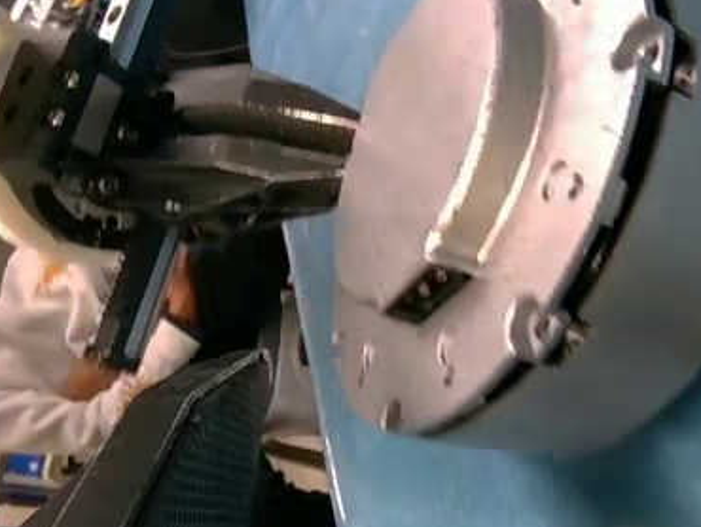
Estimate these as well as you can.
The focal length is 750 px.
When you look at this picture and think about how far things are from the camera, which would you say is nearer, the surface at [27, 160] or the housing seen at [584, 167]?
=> The housing seen at [584, 167].
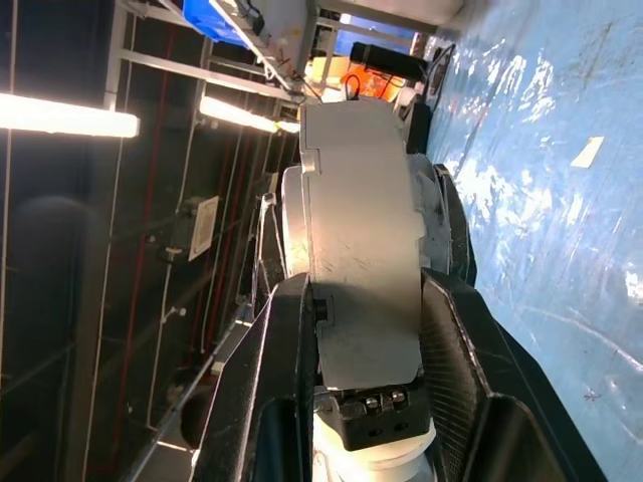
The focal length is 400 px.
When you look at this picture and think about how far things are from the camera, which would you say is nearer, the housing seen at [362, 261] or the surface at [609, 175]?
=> The housing seen at [362, 261].
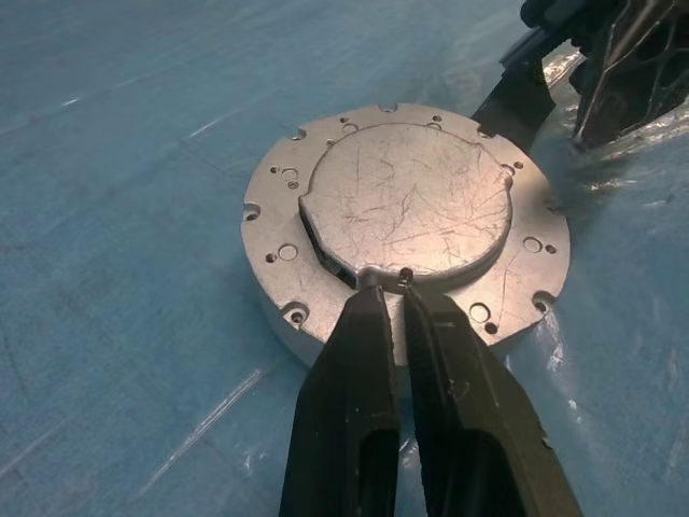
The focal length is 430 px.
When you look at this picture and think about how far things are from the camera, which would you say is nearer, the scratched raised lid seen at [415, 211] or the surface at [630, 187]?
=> The scratched raised lid seen at [415, 211].
